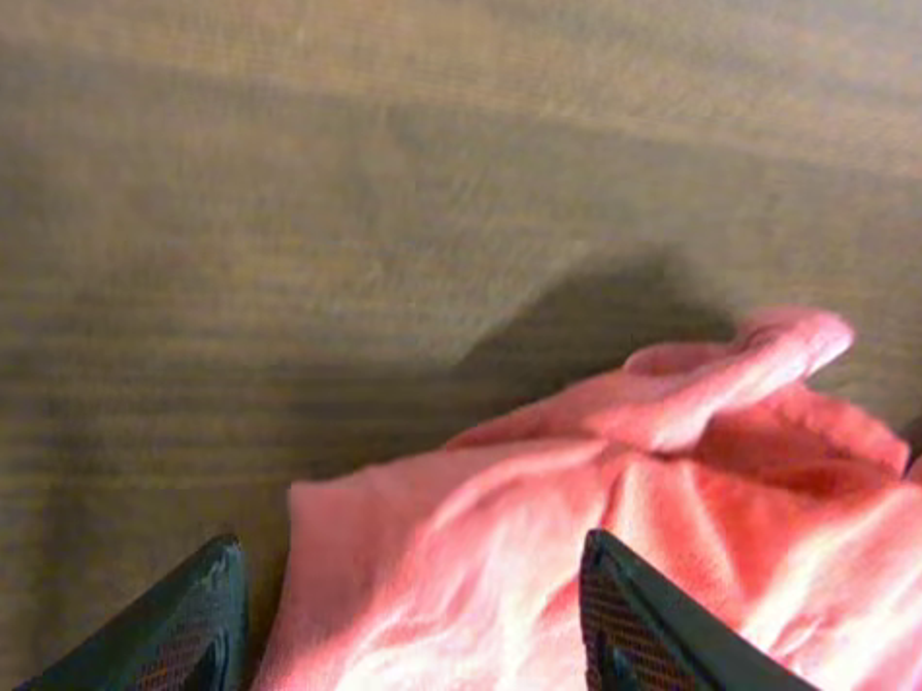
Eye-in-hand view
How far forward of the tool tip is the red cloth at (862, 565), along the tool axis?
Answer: 0.057 meters
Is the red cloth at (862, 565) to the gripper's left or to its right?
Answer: right
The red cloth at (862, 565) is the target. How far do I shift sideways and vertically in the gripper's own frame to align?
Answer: right by 0.123 meters, down by 0.058 meters
